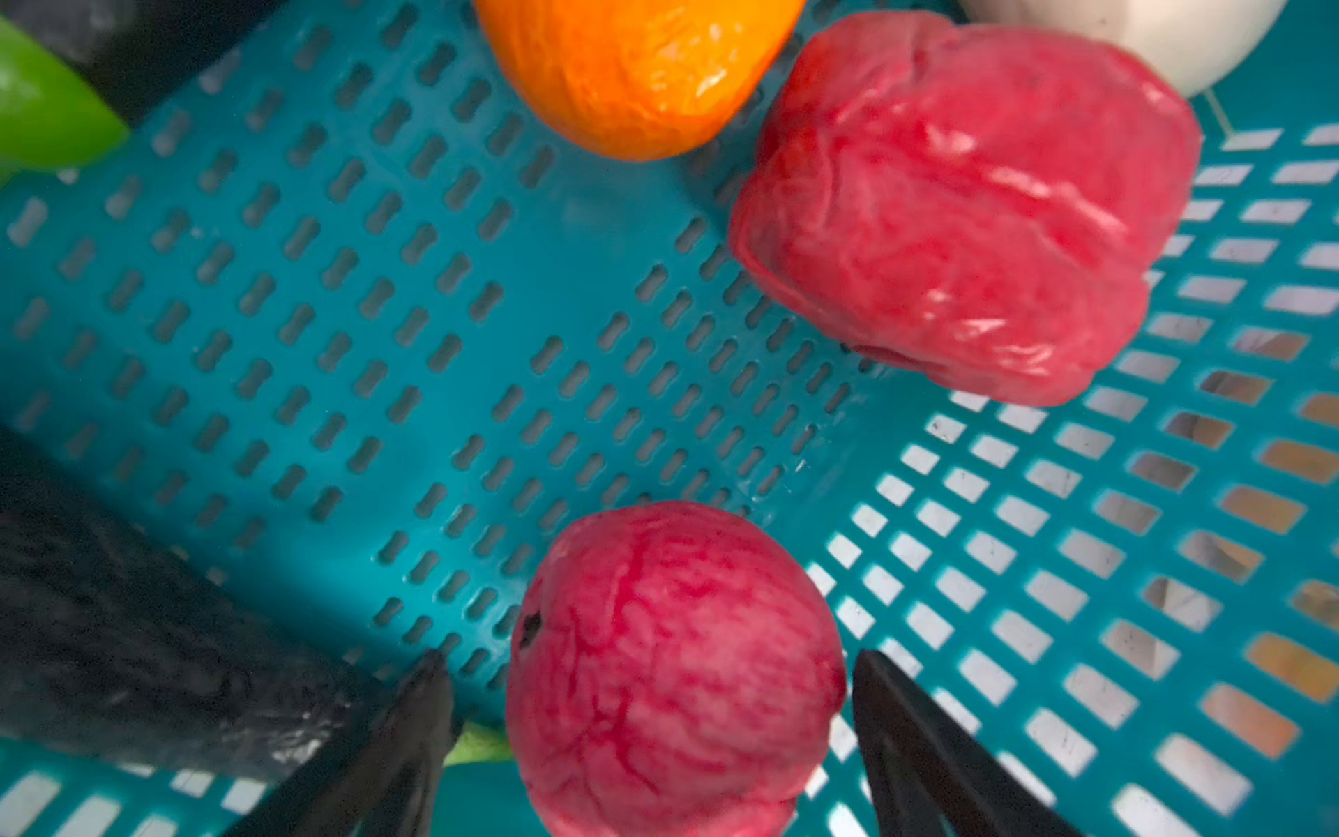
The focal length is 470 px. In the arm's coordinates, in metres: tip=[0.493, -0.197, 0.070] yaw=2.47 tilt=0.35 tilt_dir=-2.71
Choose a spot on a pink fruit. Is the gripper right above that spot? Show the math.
Pink fruit: at (674, 681)
Spot straight below the gripper: (653, 684)
Gap right in the image ≈ 0.000 m
Gap up in the image ≈ 0.013 m
Image right, in the arm's axes = (cos(yaw), sin(yaw)) = (cos(2.47), sin(2.47)) = (-0.783, 0.622)
Image up, in the arm's axes = (-sin(yaw), cos(yaw)) = (-0.622, -0.783)
Move = gap right × image right + gap up × image up = 0.000 × (-0.783, 0.622) + 0.013 × (-0.622, -0.783) = (-0.008, -0.010) m
New position = tip + move = (0.493, -0.197) + (-0.008, -0.010) = (0.485, -0.207) m
Length of the move = √((-0.008)² + (-0.010)²) = 0.013 m
Lined up (within 0.02 m)? 0.013 < 0.02, so yes
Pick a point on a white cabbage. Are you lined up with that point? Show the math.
White cabbage: at (1130, 28)
Spot straight below the gripper: (653, 684)
Gap right in the image ≈ 0.102 m
Gap up in the image ≈ 0.123 m
Image right, in the arm's axes = (cos(yaw), sin(yaw)) = (cos(2.47), sin(2.47)) = (-0.783, 0.622)
Image up, in the arm's axes = (-sin(yaw), cos(yaw)) = (-0.622, -0.783)
Move = gap right × image right + gap up × image up = 0.102 × (-0.783, 0.622) + 0.123 × (-0.622, -0.783) = (-0.156, -0.033) m
New position = tip + move = (0.493, -0.197) + (-0.156, -0.033) = (0.337, -0.230) m
Length of the move = √((-0.156)² + (-0.033)²) = 0.159 m
Lined up (within 0.02 m)? 0.159 ≥ 0.02, so no
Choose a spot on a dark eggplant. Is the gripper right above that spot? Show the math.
Dark eggplant: at (109, 637)
Spot straight below the gripper: (653, 684)
Gap right in the image ≈ -0.109 m
Gap up in the image ≈ 0.008 m
Image right, in the arm's axes = (cos(yaw), sin(yaw)) = (cos(2.47), sin(2.47)) = (-0.783, 0.622)
Image up, in the arm's axes = (-sin(yaw), cos(yaw)) = (-0.622, -0.783)
Move = gap right × image right + gap up × image up = -0.109 × (-0.783, 0.622) + 0.008 × (-0.622, -0.783) = (0.080, -0.074) m
New position = tip + move = (0.493, -0.197) + (0.080, -0.074) = (0.573, -0.271) m
Length of the move = √(0.080² + (-0.074)²) = 0.109 m
Lined up (within 0.02 m)? 0.109 ≥ 0.02, so no
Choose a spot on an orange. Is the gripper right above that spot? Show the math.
Orange: at (630, 65)
Spot straight below the gripper: (653, 684)
Gap right in the image ≈ -0.005 m
Gap up in the image ≈ 0.104 m
Image right, in the arm's axes = (cos(yaw), sin(yaw)) = (cos(2.47), sin(2.47)) = (-0.783, 0.622)
Image up, in the arm's axes = (-sin(yaw), cos(yaw)) = (-0.622, -0.783)
Move = gap right × image right + gap up × image up = -0.005 × (-0.783, 0.622) + 0.104 × (-0.622, -0.783) = (-0.061, -0.085) m
New position = tip + move = (0.493, -0.197) + (-0.061, -0.085) = (0.432, -0.282) m
Length of the move = √((-0.061)² + (-0.085)²) = 0.105 m
Lined up (within 0.02 m)? 0.105 ≥ 0.02, so no
